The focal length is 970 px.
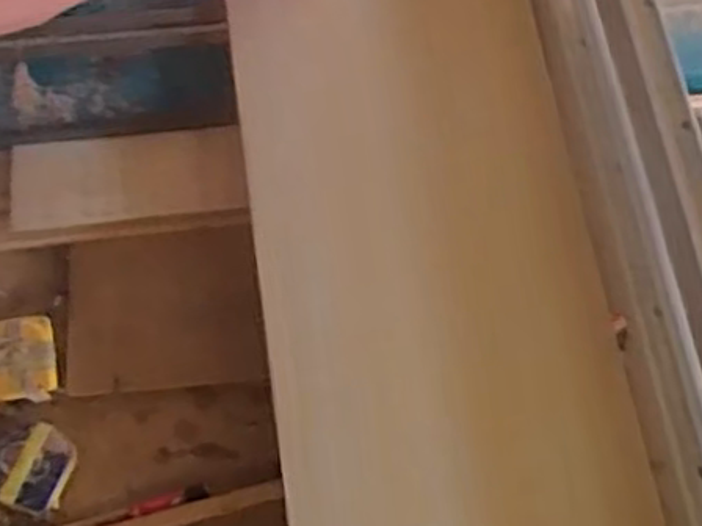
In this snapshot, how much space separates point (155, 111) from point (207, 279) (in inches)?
5.16

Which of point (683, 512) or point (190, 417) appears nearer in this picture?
point (683, 512)

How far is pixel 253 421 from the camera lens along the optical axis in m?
0.638

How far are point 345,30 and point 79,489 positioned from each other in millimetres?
372

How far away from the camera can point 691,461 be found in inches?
22.00

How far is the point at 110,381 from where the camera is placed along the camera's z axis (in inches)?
25.17

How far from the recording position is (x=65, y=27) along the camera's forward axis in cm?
71.4

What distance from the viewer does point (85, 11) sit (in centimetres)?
71.6

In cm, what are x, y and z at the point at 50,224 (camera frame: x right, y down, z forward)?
(-20.5, -2.6, 66.2)

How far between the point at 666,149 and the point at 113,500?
414 mm

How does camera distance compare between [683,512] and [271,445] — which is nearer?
[683,512]

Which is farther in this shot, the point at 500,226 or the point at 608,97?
the point at 500,226

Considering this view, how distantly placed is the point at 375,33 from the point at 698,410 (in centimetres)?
35.0

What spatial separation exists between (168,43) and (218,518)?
0.340m

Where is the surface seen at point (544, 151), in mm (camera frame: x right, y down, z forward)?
(141, -81, 709)

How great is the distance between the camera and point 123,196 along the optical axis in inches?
26.37

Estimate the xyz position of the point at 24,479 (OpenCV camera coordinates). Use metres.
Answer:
(-0.202, 0.134, 0.598)

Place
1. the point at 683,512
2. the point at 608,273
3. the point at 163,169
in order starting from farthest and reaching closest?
the point at 163,169
the point at 608,273
the point at 683,512

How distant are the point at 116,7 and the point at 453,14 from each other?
250 millimetres

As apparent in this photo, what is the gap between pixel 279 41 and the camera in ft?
2.347

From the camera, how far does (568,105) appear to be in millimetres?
652

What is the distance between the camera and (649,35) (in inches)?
25.38

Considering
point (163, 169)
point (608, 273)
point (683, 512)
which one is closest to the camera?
point (683, 512)
